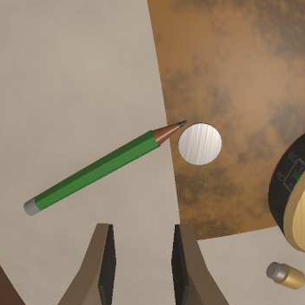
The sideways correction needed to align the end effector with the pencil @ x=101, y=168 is 0.024 meters left.
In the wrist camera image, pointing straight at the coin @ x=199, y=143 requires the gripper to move up.
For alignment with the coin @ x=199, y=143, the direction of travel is right.
